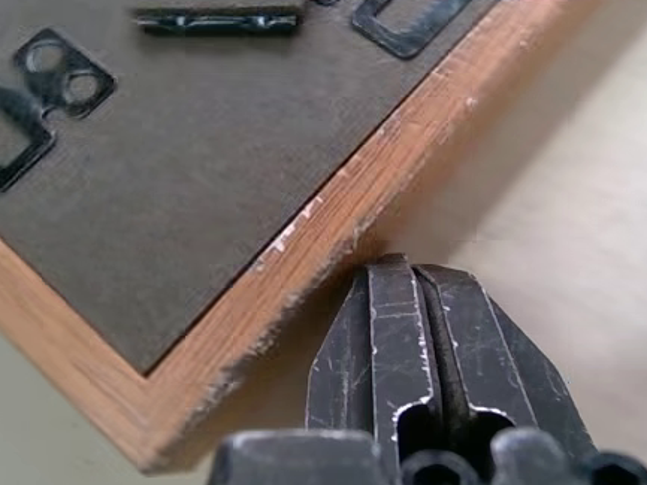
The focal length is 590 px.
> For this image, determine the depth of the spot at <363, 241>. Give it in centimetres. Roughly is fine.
about 9 cm
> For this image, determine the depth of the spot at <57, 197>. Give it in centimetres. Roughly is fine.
about 10 cm
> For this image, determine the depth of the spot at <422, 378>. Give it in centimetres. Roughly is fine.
about 6 cm
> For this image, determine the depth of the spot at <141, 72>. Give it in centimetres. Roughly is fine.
about 11 cm
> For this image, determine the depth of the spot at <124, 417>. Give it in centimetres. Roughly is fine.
about 9 cm
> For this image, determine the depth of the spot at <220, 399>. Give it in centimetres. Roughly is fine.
about 9 cm
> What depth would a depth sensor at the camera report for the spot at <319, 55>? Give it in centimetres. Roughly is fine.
about 10 cm
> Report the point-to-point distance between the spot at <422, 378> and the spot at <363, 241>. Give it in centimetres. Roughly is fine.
about 3 cm
